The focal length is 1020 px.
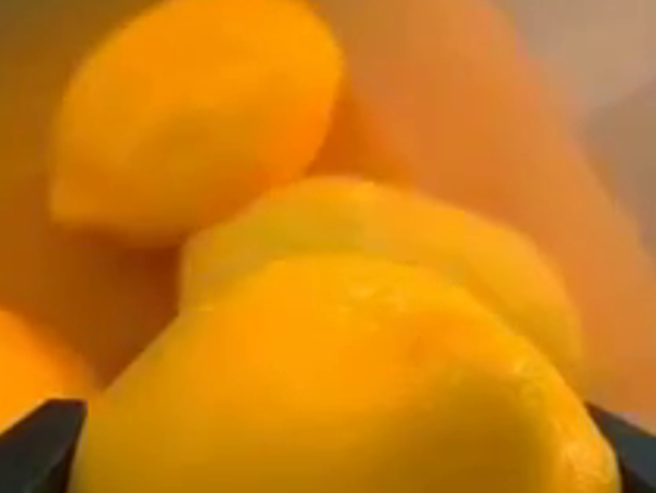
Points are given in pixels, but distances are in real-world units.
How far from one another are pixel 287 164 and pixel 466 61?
7.3cm

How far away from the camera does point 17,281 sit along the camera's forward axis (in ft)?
0.78

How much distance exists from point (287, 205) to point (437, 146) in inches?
2.66

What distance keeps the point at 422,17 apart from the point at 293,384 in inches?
7.58

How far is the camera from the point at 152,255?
0.23m

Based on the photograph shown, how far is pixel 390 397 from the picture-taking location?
0.267ft

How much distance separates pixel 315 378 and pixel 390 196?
4.49 inches

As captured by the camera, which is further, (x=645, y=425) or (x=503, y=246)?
(x=645, y=425)

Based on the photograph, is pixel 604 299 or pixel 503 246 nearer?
pixel 503 246

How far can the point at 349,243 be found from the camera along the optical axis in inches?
7.22

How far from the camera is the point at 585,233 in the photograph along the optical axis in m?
0.25

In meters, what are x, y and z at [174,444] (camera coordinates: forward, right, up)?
(0.082, -0.013, -0.016)

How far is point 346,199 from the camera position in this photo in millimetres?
192

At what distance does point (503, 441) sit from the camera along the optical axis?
3.22 inches

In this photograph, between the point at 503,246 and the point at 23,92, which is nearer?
the point at 503,246

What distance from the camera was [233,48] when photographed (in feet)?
0.69

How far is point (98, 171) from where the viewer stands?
212 millimetres

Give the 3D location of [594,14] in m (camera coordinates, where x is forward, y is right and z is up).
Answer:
(0.272, 0.067, 0.059)

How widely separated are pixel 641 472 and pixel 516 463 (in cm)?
1.7

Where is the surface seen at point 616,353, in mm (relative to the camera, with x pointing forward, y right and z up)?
(233, 63, -24)

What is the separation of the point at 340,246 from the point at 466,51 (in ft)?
0.33
